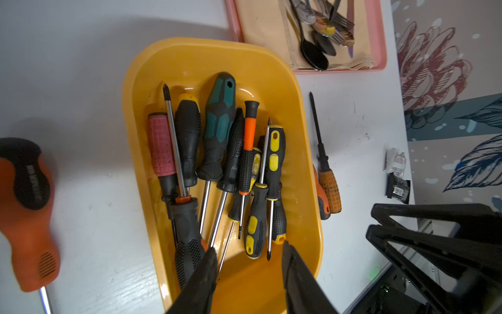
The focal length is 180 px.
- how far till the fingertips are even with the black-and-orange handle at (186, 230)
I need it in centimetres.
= 5.0
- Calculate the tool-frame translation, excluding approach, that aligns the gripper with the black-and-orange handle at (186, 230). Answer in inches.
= left by 2.3 and down by 1.6
